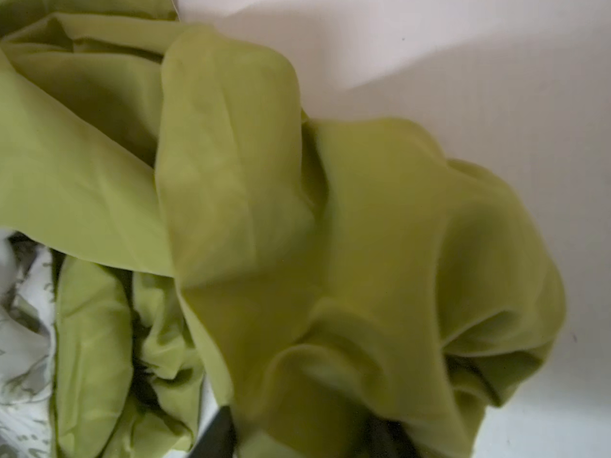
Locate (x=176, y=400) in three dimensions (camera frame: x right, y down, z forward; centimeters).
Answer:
(-6.4, 8.0, 15.8)

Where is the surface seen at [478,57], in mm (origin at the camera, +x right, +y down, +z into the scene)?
(71, -66, 136)

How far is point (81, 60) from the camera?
150 mm

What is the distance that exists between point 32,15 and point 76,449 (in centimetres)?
22.1

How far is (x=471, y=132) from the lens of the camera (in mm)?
133

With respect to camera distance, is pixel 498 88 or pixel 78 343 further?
pixel 78 343

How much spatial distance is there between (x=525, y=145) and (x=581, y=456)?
0.341 ft

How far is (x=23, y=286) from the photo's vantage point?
0.166m

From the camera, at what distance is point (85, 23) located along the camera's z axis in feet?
0.554

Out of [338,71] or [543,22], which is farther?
[338,71]

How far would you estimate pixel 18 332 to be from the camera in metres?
0.161

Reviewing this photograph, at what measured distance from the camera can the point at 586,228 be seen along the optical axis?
0.377 feet

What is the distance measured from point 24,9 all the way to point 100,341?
0.182m

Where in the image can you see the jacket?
[229, 182]

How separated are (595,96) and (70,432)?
257 millimetres

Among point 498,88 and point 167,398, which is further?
point 167,398

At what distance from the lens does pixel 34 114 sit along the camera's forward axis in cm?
12.0

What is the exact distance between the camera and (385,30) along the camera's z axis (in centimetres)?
15.2
